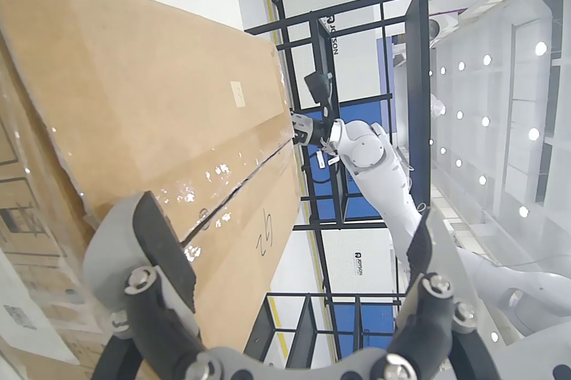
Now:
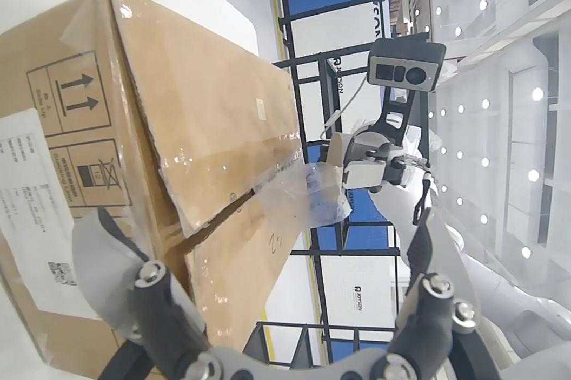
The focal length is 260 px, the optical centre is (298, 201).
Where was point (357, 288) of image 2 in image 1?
[357, 254]
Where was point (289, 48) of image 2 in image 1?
[278, 6]
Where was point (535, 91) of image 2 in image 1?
[538, 45]
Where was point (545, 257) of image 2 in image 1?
[543, 216]
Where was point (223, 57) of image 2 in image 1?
[179, 35]
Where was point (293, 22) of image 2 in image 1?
out of view
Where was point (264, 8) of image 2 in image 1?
out of view
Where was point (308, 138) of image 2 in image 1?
[303, 105]
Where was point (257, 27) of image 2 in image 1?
out of view
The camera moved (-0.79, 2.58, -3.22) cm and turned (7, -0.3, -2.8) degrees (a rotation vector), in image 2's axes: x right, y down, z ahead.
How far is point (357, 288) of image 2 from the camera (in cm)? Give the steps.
Match in image 1: (357, 254)
Lens distortion: small
With the camera's turn undone = (357, 254) rotated by (-7, 0.3, 2.8) degrees = (357, 291)
Parallax in y = 291 - 288 = 3 px, too small to triangulate
Depth ≈ 336.9 cm
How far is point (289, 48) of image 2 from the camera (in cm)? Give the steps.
Match in image 1: (278, 6)
Lens distortion: too large to triangulate
Depth ≈ 280.0 cm
